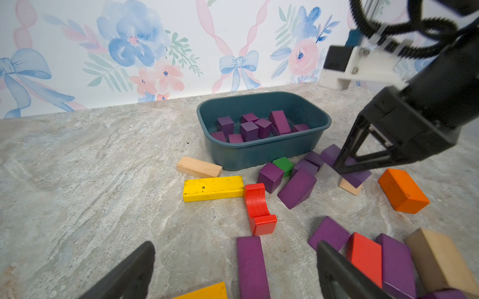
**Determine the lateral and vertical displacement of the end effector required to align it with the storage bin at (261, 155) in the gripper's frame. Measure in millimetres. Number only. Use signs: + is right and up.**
[43, -47]

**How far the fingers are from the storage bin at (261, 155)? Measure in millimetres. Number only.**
199

